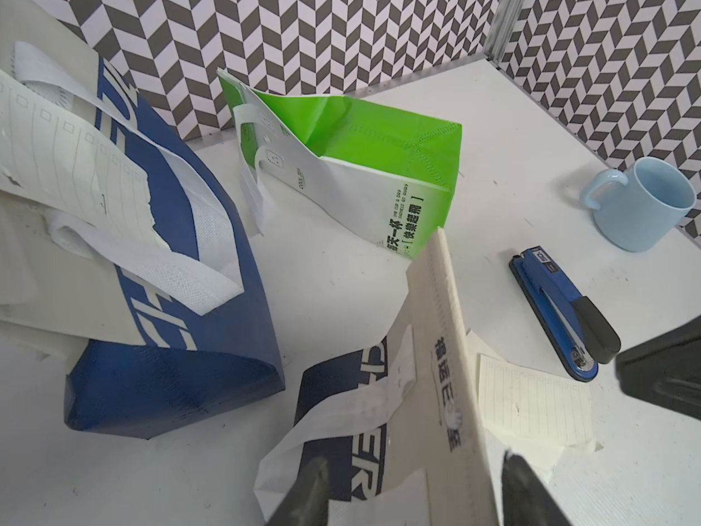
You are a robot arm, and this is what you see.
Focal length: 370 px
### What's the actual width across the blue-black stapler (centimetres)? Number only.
5.6

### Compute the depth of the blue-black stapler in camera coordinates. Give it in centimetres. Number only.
39.6

